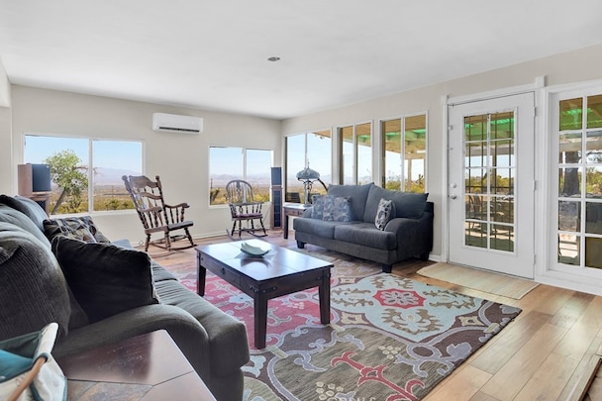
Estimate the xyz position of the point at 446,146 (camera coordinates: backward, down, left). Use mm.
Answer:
(-4416, -706, -1883)

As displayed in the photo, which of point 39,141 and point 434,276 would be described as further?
point 39,141

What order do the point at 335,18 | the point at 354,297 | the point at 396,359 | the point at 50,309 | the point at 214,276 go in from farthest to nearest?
the point at 214,276 → the point at 354,297 → the point at 335,18 → the point at 396,359 → the point at 50,309

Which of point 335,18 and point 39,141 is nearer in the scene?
point 335,18

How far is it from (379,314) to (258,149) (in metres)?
4.91

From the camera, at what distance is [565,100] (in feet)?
11.4

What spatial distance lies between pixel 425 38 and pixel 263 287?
2.56 meters

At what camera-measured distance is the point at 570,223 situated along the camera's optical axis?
347 centimetres

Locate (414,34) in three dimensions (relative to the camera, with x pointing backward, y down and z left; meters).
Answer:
(-2.94, -1.44, -0.98)

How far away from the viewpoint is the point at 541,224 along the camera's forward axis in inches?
142

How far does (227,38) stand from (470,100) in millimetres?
2957

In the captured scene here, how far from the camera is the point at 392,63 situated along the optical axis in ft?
12.2

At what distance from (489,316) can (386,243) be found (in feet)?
4.54

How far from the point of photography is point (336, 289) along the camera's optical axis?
3423mm

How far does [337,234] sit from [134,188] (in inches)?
117

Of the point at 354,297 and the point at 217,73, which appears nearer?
the point at 354,297

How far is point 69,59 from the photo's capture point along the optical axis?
3.57 meters

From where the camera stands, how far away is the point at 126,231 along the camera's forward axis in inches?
217

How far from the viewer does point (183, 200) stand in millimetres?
6108

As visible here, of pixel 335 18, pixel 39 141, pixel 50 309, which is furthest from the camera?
pixel 39 141

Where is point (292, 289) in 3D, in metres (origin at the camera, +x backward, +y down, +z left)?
(-2.46, 0.64, 0.06)

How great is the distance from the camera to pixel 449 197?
4.44 m

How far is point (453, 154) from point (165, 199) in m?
4.60
